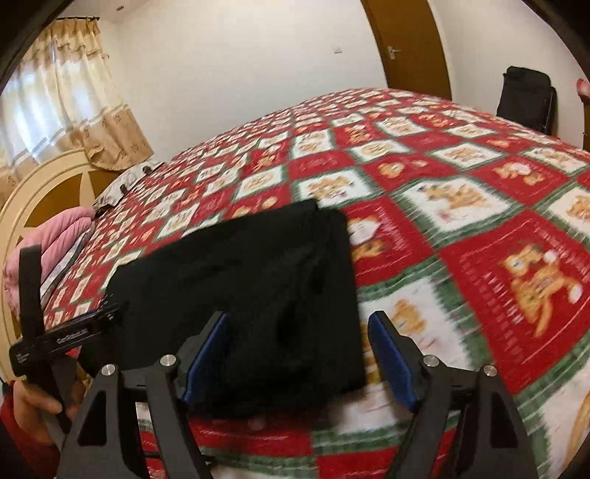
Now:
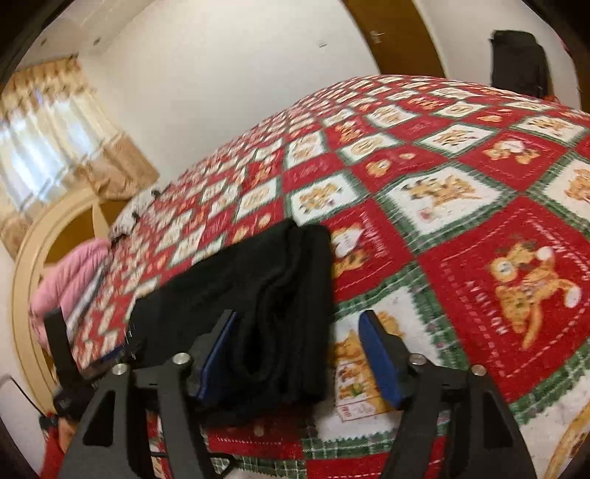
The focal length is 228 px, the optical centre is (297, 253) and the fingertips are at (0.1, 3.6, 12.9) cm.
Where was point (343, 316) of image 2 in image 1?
[363, 302]
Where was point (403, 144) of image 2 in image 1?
[415, 152]
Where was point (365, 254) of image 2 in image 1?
[382, 244]
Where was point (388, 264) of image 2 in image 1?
[407, 256]
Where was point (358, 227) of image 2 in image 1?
[374, 220]
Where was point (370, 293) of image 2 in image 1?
[389, 281]
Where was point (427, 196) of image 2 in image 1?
[443, 199]
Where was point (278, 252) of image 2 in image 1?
[302, 230]
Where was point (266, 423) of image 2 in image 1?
[267, 416]
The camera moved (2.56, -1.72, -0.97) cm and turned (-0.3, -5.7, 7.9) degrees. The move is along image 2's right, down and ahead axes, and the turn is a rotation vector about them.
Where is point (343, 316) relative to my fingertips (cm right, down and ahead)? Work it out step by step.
Match in image 1: (363, 302)
Lens distortion: small
Without the rotation = (363, 302) rotated by (0.3, 5.7, -7.9) degrees = (395, 291)
Parallax in x = 395 - 343 = 52 px
Pixels from centre = 395 - 297 = 98 px
Depth = (focal length * move right - pixels from centre * move ahead) / parallax = (228 * 2.56 - 98 * (-0.97)) / 52 = (583.68 - (-95.06)) / 52 = 678.74 / 52 = 13.1 cm
Right of the camera: about 2.8 cm
Down from the camera: about 3.8 cm
Offset = (right, down, depth) - fingertips = (2.8, 3.8, 13.1) - (0.1, 3.6, 12.9) = (2.7, 0.2, 0.2) cm
Is that point where the fingertips would close? maybe
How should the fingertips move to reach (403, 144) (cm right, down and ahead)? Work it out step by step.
Match in image 1: (415, 152)
Lens distortion: too large to triangulate
Depth: about 25.3 cm
Right of the camera: about 14.2 cm
Down from the camera: about -14.6 cm
Offset = (right, down, depth) - fingertips = (14.2, -14.6, 25.3) - (0.1, 3.6, 12.9) = (14.1, -18.2, 12.4) cm
Is that point where the fingertips would close? no
